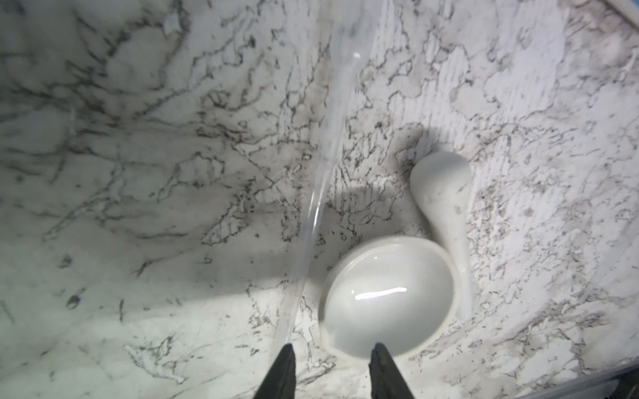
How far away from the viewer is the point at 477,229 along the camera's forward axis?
13.7 centimetres

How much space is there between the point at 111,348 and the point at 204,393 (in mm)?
48

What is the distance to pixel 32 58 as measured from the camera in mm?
80

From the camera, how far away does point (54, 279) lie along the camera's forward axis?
9.8 cm

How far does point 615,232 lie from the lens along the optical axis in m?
0.166

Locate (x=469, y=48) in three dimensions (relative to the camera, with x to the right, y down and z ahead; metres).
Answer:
(0.063, -0.059, 0.107)

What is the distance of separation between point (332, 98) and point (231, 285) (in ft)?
0.282

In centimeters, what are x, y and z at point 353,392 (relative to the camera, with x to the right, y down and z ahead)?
(2.2, 11.2, 15.2)

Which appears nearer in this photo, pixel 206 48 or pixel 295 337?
pixel 206 48

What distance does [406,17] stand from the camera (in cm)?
9.9

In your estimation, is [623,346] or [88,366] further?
[623,346]

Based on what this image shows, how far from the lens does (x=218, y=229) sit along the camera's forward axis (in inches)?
4.16

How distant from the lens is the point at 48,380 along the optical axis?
4.23 inches

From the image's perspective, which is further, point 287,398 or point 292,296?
point 292,296

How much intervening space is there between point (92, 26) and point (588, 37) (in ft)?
0.650

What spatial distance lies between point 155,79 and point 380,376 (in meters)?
0.113

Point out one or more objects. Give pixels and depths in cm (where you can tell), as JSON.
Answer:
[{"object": "mortar", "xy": [388, 300], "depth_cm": 11.1}, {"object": "clear rod", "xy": [323, 189]}, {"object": "pestle", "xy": [445, 205], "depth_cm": 10.1}]

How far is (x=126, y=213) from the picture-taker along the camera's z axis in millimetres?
97
